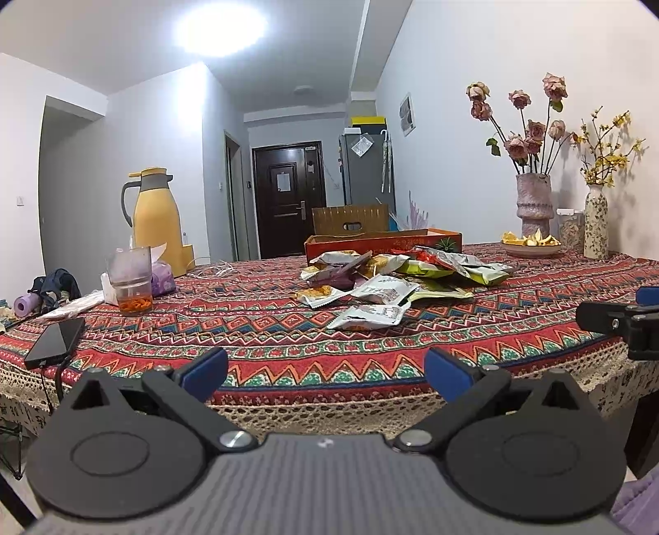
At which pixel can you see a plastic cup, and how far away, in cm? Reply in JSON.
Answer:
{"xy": [132, 280], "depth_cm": 42.5}

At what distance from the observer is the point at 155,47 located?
2012mm

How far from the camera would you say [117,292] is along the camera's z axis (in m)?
0.415

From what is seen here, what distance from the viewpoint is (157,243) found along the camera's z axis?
0.724 m

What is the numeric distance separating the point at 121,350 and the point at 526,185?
1079 millimetres

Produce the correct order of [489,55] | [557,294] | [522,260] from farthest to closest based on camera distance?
[489,55]
[522,260]
[557,294]

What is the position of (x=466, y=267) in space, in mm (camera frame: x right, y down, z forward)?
(233, -11, 483)

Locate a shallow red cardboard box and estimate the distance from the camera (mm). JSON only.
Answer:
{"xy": [383, 244], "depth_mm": 606}

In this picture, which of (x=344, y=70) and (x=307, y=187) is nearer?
(x=344, y=70)

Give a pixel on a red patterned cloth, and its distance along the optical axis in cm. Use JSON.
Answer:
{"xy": [288, 329], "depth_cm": 34.6}

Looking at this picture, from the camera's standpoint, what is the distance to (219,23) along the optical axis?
6.333ft

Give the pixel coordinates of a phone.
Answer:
[56, 342]

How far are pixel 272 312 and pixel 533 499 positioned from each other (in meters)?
0.394

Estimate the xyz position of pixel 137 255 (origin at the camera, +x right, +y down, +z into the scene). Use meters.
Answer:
(-0.310, -0.031, 0.435)

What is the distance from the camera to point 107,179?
2736 millimetres

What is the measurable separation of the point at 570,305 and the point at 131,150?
12.174 feet

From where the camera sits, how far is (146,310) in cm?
44.3

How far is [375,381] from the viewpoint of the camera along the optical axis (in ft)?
0.712

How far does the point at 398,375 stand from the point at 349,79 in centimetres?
426.5

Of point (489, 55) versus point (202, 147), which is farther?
point (202, 147)

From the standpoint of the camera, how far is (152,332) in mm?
338

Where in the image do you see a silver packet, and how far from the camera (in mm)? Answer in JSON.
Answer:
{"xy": [371, 318], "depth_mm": 321}

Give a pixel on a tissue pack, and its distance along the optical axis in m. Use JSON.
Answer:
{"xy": [163, 280], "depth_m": 0.558}
